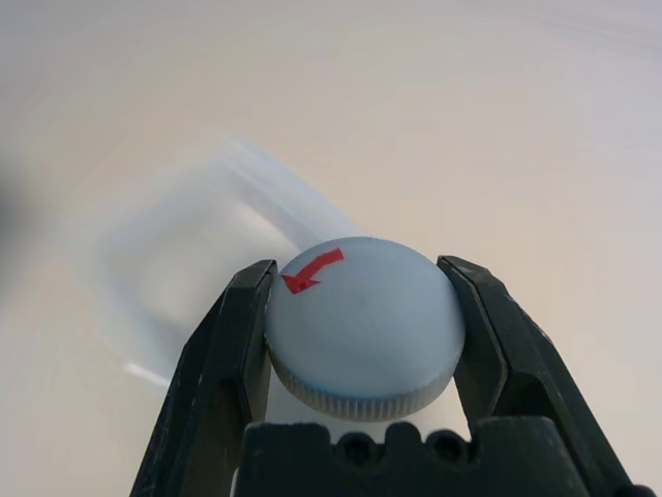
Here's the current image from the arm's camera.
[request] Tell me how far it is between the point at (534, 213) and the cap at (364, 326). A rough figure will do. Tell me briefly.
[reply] That's roughly 18 cm.
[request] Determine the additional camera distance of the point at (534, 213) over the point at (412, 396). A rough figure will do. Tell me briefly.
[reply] The point at (534, 213) is 14 cm farther back.
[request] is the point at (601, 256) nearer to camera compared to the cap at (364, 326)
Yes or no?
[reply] no
